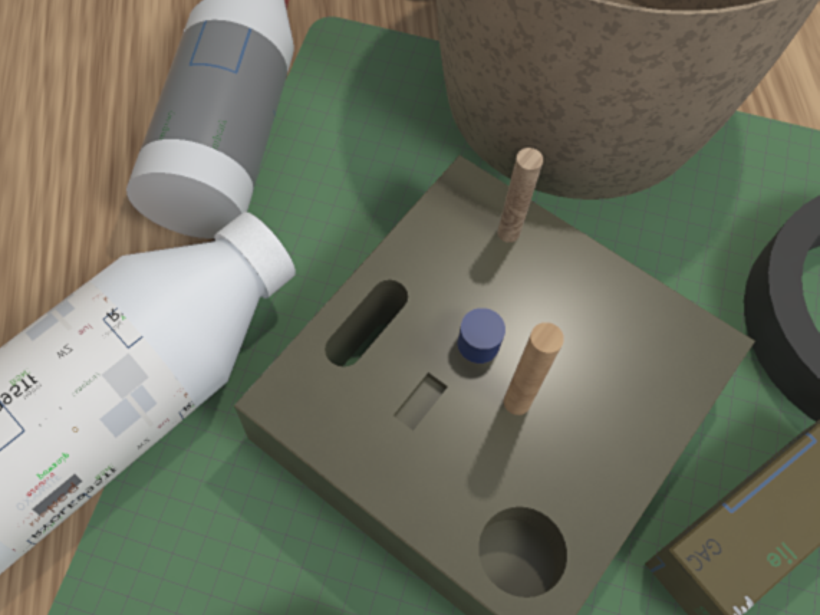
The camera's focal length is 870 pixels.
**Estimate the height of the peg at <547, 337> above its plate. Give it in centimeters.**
5.3

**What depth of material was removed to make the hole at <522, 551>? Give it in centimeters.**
2.0

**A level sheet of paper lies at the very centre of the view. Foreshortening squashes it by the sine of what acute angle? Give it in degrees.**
65

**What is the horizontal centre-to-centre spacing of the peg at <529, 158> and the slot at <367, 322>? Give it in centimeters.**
6.2

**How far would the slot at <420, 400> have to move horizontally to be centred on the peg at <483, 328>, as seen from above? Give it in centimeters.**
2.9

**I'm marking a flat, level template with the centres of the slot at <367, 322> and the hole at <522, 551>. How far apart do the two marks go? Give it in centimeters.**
9.0

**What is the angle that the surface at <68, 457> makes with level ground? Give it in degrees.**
52

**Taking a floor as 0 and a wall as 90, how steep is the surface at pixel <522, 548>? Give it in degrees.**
0

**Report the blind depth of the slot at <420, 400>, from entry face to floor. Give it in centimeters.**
0.4

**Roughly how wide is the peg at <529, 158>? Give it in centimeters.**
0.8

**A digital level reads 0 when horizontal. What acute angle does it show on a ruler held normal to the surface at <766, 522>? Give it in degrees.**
90

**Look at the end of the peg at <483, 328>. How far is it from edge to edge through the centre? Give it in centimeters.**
1.5

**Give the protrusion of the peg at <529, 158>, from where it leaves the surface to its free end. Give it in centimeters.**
4.6

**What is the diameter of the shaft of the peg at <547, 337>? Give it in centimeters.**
0.9

